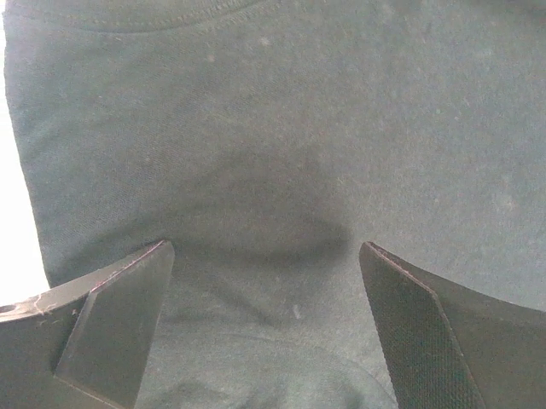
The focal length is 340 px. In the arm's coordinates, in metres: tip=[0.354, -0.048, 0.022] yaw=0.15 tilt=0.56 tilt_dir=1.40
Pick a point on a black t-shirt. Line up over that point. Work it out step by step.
Black t-shirt: at (270, 135)
Where the gripper would land: (259, 238)
Error right in the picture ~ 0.005 m
Error up in the picture ~ 0.049 m
Picture right, in the arm's axes = (cos(yaw), sin(yaw)) = (cos(0.15), sin(0.15)) = (0.989, 0.149)
Picture up, in the arm's axes = (-sin(yaw), cos(yaw)) = (-0.149, 0.989)
Move = error right * picture right + error up * picture up = 0.005 * (0.989, 0.149) + 0.049 * (-0.149, 0.989) = (-0.002, 0.049) m
Goal = tip + move = (0.354, -0.048) + (-0.002, 0.049) = (0.352, 0.001) m
Distance to move = sqrt((-0.002)**2 + 0.049**2) = 0.049 m
Already lined up (within 0.02 m)? 0.049 >= 0.02, so no
